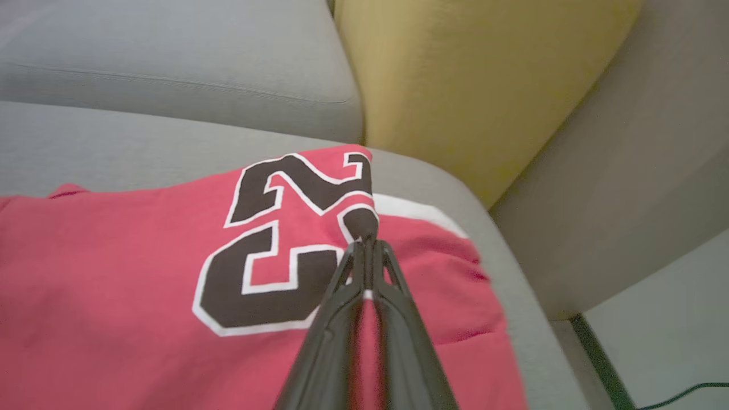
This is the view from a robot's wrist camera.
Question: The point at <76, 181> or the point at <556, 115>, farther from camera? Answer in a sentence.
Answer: The point at <556, 115> is farther.

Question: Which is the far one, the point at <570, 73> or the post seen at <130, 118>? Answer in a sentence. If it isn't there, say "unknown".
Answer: unknown

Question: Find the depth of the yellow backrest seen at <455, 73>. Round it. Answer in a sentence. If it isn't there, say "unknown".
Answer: The depth is 16 inches.

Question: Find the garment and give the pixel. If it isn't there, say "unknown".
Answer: <142, 273>

